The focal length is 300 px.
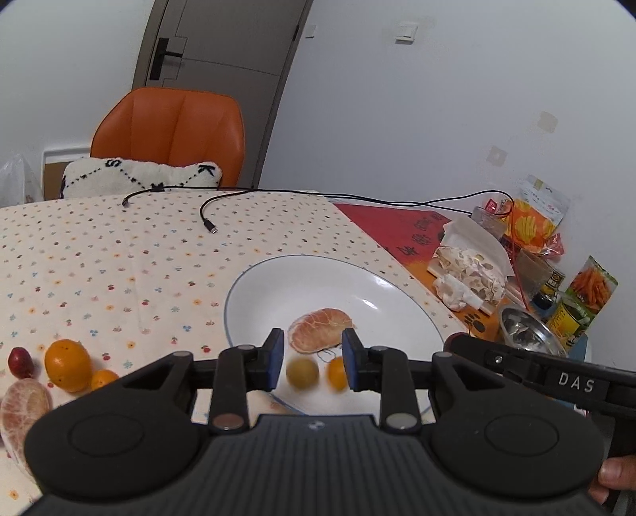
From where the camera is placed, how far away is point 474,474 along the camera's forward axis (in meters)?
0.039

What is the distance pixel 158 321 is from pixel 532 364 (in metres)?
0.277

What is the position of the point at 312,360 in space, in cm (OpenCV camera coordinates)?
(-0.3, 7.7, 23.2)

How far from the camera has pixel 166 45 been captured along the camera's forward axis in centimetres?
105.8

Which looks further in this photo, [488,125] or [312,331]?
[488,125]

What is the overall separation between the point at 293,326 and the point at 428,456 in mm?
209

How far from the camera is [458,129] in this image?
81.2 cm

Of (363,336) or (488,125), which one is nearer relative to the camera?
(363,336)

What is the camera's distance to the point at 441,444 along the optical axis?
49 millimetres

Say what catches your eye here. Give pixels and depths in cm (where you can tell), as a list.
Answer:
- orange chair (171,135): 75.6 cm
- plate (398,293): 32.5 cm
- small orange (104,379)
- desk (99,258): 27.3 cm
- white cushion (139,178): 66.5 cm
- peeled citrus (321,330): 26.3 cm

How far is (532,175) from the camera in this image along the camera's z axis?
64.6 centimetres

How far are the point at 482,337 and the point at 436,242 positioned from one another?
31.5 cm

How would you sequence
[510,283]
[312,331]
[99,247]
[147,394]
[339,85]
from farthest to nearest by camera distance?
[339,85]
[510,283]
[99,247]
[312,331]
[147,394]

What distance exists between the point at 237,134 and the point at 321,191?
68.4 centimetres

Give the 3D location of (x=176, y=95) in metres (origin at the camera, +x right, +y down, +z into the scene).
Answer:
(-0.432, -0.527, 0.731)

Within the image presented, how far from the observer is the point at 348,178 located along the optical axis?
1244 mm

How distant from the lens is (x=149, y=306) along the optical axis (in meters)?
0.247

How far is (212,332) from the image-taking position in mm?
250
